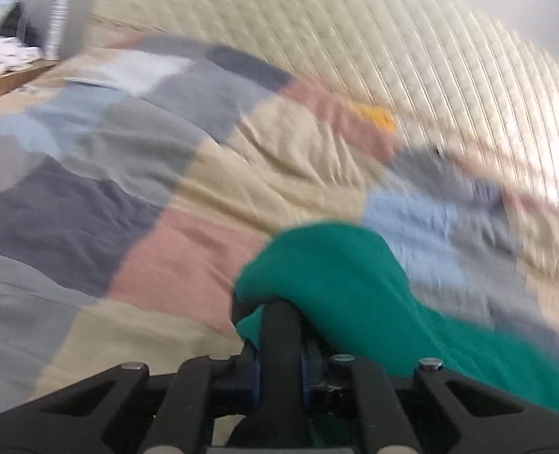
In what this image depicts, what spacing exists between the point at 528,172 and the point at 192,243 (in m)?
1.22

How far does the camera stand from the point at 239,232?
0.47 m

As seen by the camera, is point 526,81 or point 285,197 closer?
point 285,197

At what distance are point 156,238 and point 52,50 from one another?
1.07 metres

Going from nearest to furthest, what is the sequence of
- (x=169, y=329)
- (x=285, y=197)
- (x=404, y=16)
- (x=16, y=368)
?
(x=16, y=368), (x=169, y=329), (x=285, y=197), (x=404, y=16)

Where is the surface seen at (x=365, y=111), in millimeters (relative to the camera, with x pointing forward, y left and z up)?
(1072, -238, 324)

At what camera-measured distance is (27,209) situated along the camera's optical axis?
0.34 meters

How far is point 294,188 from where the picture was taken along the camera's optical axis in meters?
0.62

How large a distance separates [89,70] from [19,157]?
0.35 meters

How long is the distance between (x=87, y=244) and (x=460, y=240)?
0.62 m

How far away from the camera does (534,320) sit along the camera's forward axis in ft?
1.88

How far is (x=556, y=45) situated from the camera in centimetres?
109.5

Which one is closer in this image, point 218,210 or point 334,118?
point 218,210

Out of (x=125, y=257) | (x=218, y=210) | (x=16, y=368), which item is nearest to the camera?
(x=16, y=368)

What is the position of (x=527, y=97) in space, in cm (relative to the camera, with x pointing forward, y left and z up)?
(107.6, -80.0, 43.5)

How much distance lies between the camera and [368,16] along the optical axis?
3.239 feet

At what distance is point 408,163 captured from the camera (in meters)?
0.73

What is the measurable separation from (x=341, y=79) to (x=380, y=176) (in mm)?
469

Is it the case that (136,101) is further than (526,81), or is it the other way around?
(526,81)

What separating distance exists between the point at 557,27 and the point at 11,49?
1777 mm

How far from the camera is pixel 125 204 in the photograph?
1.410 ft

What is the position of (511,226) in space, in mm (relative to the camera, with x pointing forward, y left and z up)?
(794, -519, 7)

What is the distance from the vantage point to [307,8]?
977 millimetres
